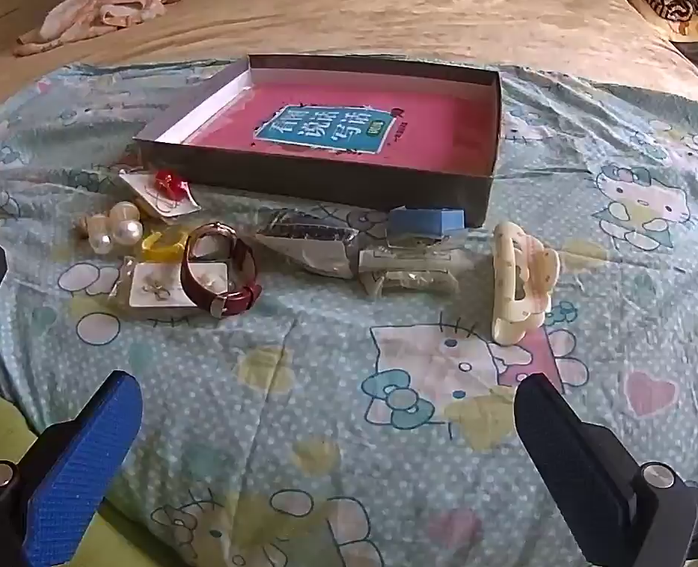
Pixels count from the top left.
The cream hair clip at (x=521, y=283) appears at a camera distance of 25.5cm.
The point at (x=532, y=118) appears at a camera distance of 43.6cm.
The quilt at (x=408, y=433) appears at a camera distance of 22.2cm.
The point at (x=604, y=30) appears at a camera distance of 73.0cm.
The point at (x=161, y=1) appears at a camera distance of 106.5cm.
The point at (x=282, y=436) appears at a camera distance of 22.6cm.
